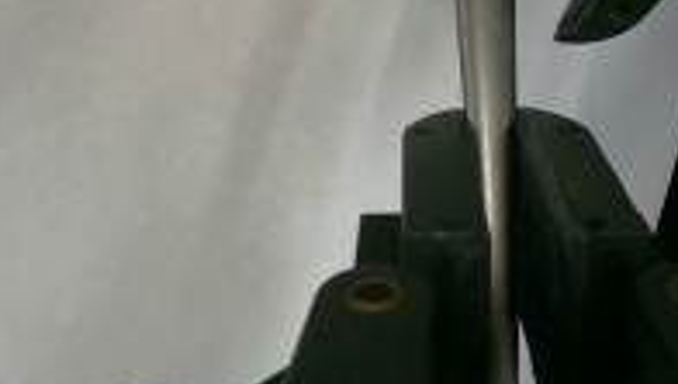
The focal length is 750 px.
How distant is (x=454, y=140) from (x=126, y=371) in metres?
0.12

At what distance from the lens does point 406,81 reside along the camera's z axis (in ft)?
0.58

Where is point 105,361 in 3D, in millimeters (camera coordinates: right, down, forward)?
(-51, 37, 179)

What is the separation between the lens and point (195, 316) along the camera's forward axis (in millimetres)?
178

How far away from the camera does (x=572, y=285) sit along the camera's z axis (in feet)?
0.23

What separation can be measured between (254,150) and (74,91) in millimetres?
43

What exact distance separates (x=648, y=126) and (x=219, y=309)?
0.11 metres

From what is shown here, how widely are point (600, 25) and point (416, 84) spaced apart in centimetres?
7.2

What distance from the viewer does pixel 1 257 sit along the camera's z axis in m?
0.18

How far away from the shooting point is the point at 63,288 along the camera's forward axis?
17.9cm

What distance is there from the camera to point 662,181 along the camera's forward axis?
0.574 ft

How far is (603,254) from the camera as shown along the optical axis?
0.07 metres

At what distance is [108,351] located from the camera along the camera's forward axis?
7.03 inches

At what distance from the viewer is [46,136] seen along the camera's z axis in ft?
0.59

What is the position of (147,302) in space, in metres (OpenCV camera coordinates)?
(-0.042, 0.024, 0.179)

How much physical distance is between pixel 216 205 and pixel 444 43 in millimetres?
66

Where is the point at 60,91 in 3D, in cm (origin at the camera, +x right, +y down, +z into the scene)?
(-6.3, -2.4, 18.0)

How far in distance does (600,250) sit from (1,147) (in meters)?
0.15
